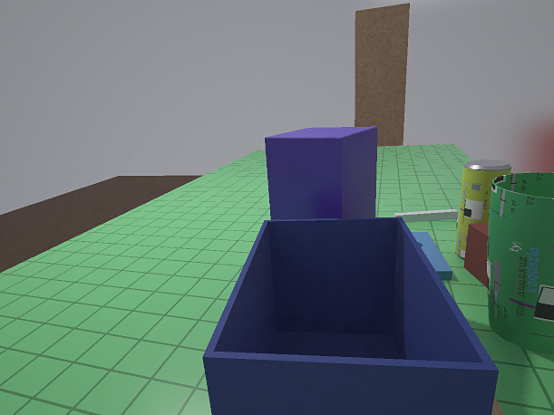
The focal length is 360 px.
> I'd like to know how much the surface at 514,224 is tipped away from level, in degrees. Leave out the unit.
87
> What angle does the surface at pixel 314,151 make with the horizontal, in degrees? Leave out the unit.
90
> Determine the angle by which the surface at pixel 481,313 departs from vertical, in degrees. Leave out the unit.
90
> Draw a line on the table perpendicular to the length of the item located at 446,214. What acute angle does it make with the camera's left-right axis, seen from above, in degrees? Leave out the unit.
90
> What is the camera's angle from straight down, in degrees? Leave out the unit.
73
